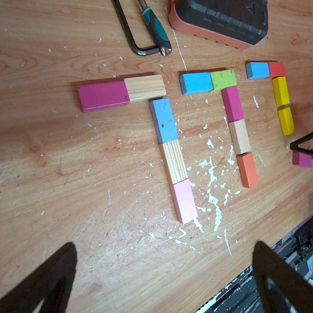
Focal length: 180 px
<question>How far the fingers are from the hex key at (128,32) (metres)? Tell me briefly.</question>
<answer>The hex key at (128,32) is 0.268m away.</answer>
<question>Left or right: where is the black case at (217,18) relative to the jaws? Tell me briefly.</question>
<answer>Right, that's it.</answer>
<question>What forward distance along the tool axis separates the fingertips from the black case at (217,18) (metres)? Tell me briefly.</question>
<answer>The black case at (217,18) is 0.270m ahead.</answer>
